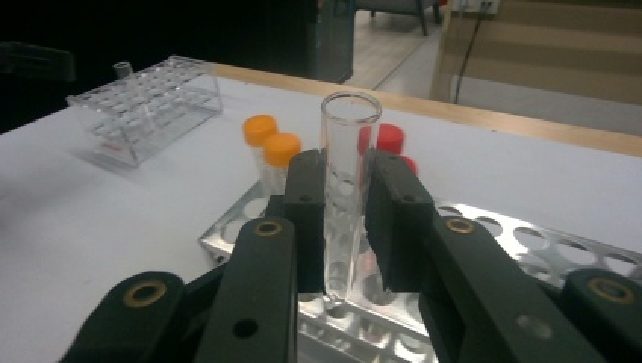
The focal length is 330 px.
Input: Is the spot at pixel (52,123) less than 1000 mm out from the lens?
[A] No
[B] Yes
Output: [B]
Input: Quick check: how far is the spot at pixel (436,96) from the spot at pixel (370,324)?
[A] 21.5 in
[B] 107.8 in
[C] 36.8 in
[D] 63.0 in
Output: [D]
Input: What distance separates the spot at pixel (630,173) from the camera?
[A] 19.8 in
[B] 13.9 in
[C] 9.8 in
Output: [B]
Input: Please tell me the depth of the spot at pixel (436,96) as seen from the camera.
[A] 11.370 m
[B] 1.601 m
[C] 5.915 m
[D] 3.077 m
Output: [B]
